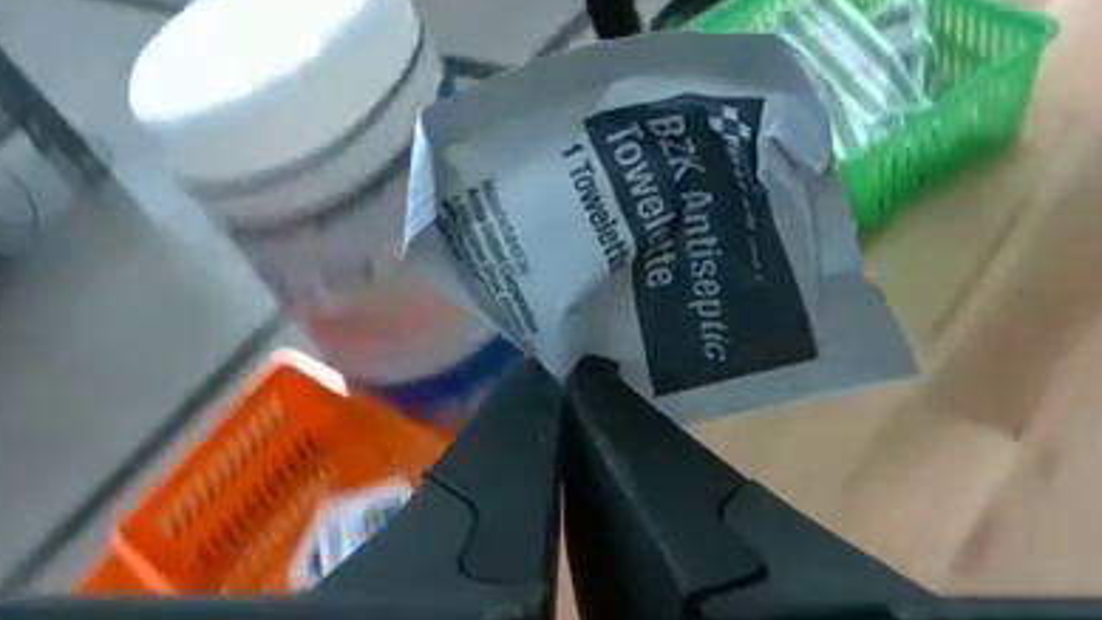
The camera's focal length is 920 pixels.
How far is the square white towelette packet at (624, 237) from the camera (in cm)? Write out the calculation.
Real span ≈ 4.4 cm
Edges: (425, 280), (843, 190)
Span in the image = sqrt((843 - 425)^2 + (280 - 190)^2) = 428 px
Distance = focal length * real span / span in the image = 920 * 4.4 / 428 = 9.5 cm
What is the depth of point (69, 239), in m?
2.788
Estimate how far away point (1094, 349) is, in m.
0.334
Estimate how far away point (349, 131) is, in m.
0.301
